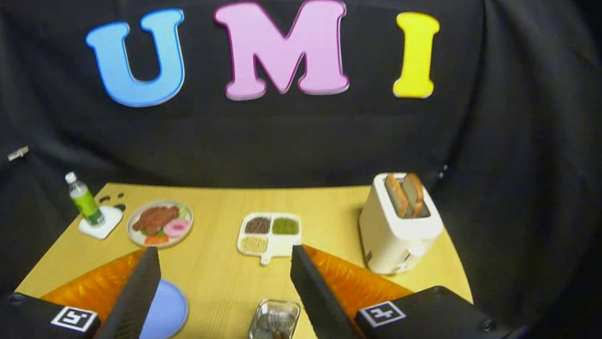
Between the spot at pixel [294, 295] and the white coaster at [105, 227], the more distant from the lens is the white coaster at [105, 227].
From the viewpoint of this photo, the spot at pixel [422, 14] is 62.5 centimeters away.
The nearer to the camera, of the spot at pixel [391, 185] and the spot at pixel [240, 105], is the spot at pixel [391, 185].
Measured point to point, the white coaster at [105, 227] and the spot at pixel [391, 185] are 79.4 centimeters apart.
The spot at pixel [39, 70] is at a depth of 55.9 centimeters.
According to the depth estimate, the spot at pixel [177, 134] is 78.1 centimeters from the camera.
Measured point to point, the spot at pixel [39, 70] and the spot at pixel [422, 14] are 133.3 centimeters apart.
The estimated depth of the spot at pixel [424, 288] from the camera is 52.6 centimeters.
